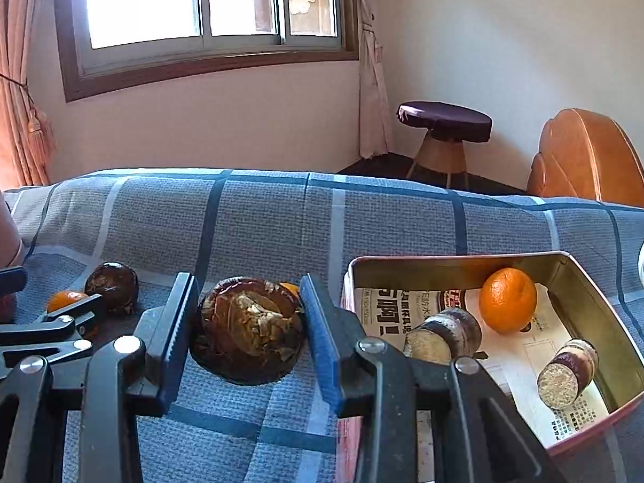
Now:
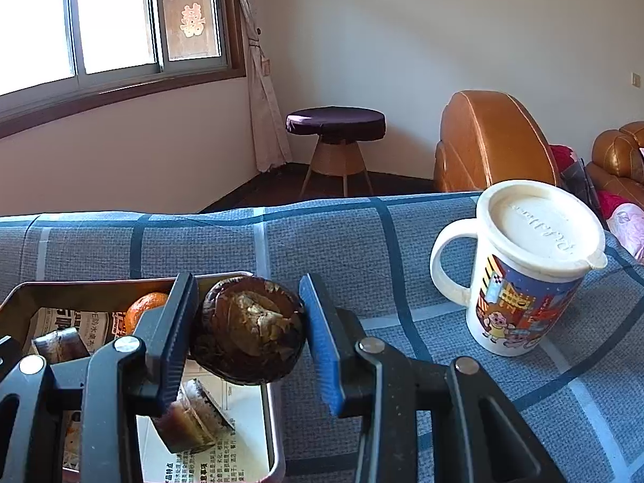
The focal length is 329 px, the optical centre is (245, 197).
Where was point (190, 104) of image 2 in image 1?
[308, 80]
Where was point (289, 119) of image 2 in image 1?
[402, 109]
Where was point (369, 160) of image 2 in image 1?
[471, 161]
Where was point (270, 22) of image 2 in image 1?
[382, 9]
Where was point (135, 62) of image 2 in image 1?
[255, 31]
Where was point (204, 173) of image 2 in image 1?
[313, 152]
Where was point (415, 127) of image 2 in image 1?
[515, 135]
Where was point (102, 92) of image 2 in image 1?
[226, 55]
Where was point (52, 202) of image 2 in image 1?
[165, 162]
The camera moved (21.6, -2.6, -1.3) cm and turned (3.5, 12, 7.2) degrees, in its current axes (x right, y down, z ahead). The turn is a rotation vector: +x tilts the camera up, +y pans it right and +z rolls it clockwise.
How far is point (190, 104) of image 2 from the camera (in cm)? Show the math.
Match in image 1: (308, 80)
Lens distortion: too large to triangulate
Estimated depth ≈ 180.4 cm
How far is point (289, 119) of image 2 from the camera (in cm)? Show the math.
Match in image 1: (402, 109)
Lens distortion: too large to triangulate
Estimated depth ≈ 188.8 cm
